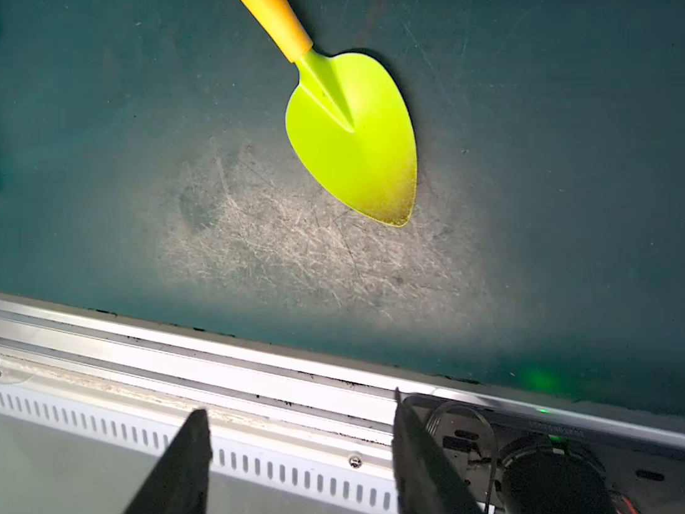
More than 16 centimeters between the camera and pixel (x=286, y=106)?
Yes
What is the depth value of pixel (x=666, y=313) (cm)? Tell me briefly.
Approximately 28.0 centimeters.
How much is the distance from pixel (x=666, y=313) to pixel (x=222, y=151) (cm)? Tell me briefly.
Estimated: 28.9 centimeters.
